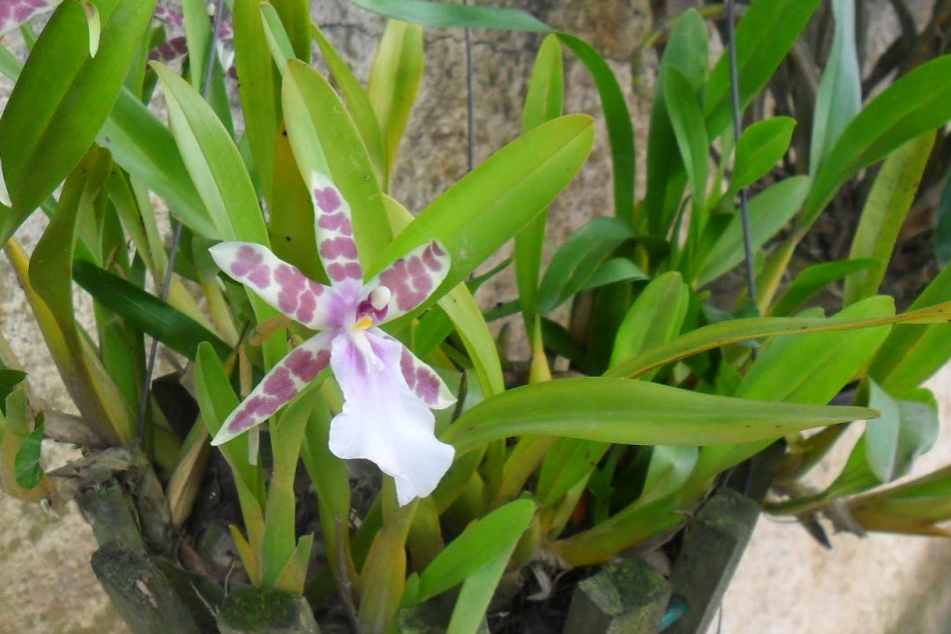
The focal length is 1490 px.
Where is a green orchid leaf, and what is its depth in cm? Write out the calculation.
Location: (635, 415)
Edge pixels: (451, 425), (869, 415)
Size in the image = √((869 - 451)² + (425 - 415)²) = 418 px
Real size ≈ 9.3 cm
Distance from the camera = focal length · real size / size in the image = 1490 · 9.3 / 418 = 33.2 cm
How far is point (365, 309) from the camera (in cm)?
31.5
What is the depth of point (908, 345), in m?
0.469
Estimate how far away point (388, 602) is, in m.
0.372
